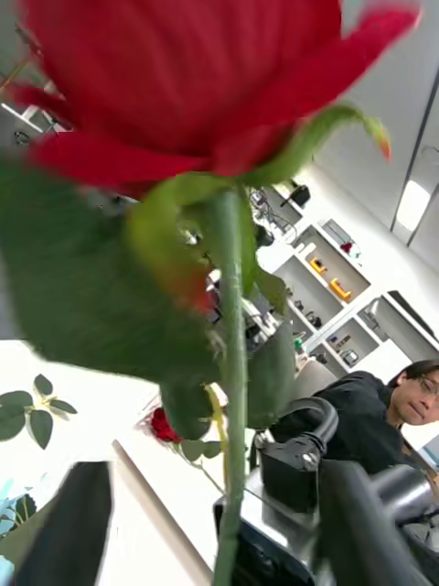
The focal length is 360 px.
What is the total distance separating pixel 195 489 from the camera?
0.659 m

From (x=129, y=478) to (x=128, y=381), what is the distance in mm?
229

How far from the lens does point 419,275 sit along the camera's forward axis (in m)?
4.334

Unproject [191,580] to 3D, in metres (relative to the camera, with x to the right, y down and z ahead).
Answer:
(-0.038, 0.417, 0.515)

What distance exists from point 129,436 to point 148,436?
0.172 feet

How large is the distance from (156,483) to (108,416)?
142mm

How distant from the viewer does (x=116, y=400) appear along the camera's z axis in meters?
0.685

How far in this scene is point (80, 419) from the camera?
0.575 m

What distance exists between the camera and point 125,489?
0.544m

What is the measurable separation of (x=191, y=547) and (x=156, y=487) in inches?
4.07

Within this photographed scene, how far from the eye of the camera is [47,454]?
0.481 meters

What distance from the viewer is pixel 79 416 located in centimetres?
57.9

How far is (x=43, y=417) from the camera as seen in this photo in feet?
1.691

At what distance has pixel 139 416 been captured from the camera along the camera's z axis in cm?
63.7

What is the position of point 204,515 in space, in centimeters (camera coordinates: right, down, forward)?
(-2.3, 39.3, 62.8)

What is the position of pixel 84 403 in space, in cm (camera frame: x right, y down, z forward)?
(-22.7, 18.8, 61.0)
